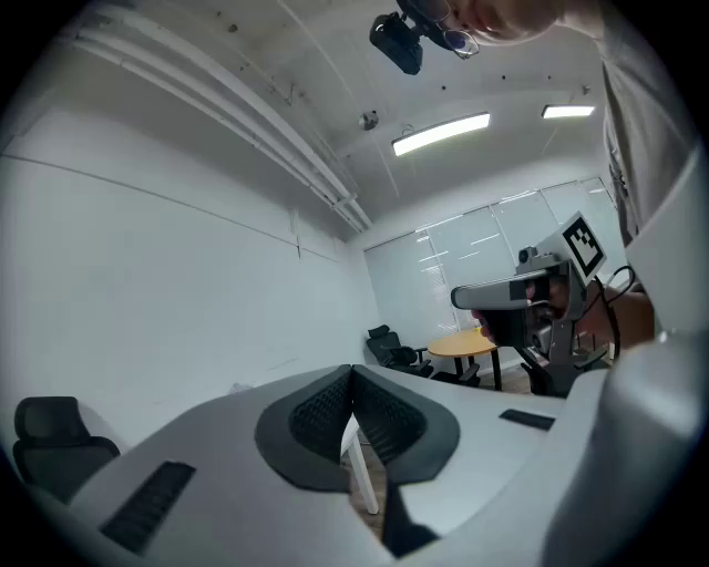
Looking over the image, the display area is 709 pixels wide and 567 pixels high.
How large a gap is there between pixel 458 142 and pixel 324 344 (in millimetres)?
3895

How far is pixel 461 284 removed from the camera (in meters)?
2.108

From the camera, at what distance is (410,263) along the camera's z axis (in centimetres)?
244.2

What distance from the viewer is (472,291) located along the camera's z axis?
139 millimetres

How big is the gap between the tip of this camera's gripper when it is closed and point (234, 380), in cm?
103.3

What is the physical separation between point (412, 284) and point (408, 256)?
1.415 feet

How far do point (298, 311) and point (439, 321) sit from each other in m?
1.884

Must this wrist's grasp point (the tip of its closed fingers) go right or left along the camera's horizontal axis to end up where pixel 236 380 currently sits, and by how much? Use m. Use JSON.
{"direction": "left", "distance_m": 0.659}

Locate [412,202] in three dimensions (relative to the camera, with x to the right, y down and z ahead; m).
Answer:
(0.973, -1.332, 2.510)

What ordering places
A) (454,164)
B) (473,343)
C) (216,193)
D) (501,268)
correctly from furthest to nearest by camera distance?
(454,164)
(501,268)
(473,343)
(216,193)

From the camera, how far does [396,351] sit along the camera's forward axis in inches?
44.93

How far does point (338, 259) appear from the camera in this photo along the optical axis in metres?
2.387

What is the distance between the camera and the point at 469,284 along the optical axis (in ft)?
6.769

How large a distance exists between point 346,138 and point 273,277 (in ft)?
7.105

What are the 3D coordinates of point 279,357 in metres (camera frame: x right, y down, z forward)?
(-0.518, 0.524, 1.066)

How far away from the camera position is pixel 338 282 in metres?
2.174

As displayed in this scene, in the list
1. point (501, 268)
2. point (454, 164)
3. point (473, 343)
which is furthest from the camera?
point (454, 164)

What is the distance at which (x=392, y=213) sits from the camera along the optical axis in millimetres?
2630

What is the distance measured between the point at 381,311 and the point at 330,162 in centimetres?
223.2

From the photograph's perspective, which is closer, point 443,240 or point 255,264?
point 255,264

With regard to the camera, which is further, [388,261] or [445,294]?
[388,261]

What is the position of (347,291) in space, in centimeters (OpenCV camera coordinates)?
(-8.6, 12.7, 234.0)

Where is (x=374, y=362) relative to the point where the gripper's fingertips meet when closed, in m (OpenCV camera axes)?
(0.325, 1.185, 2.321)

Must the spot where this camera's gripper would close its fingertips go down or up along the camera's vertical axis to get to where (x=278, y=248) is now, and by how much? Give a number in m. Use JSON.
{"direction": "up", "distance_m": 0.354}

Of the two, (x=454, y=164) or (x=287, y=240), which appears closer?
(x=287, y=240)

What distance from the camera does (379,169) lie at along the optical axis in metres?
2.598

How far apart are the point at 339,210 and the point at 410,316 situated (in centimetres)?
177.8
